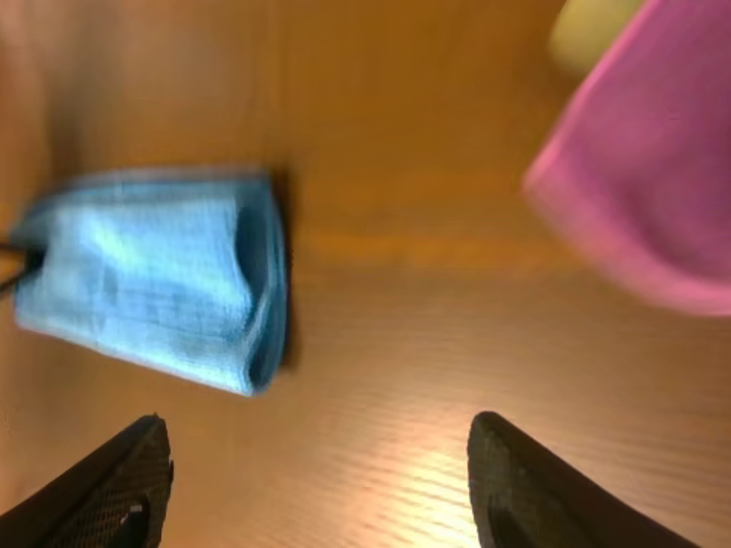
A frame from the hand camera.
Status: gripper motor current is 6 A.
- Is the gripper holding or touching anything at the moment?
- No, the two dark fingers at the bottom look open with nothing between them.
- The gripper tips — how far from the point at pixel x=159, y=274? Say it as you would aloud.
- twenty-two centimetres
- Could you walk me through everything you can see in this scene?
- A blurry view looks down on a shiny brown wooden surface, with a folded light blue item that looks like fabric on the left and a pinkish-magenta object at the upper right. A bit of something yellowish shows at the top edge near the pink object. Two dark gripper fingers reach in from the bottom of the picture.
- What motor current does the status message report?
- The reported motor current is 6 A.
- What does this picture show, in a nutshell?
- It is a blurry close view of a brown wooden surface with a folded light blue item and a pinkish object on it, seen past two dark gripper fingers.
